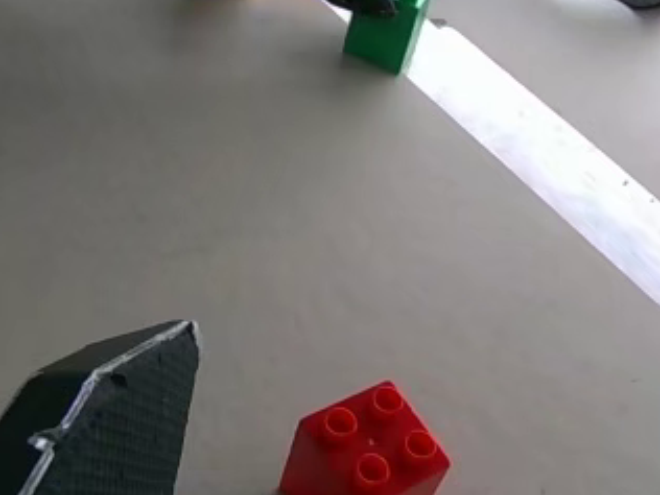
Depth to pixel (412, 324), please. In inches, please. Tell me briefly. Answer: From where the picture was taken, pixel (412, 324) is about 10.9 inches away.
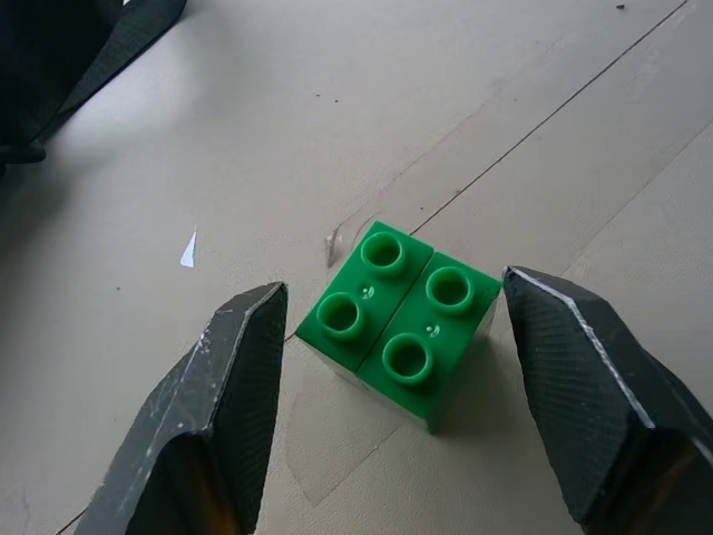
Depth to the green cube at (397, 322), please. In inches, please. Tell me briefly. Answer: From where the picture was taken, the green cube at (397, 322) is about 3.7 inches away.
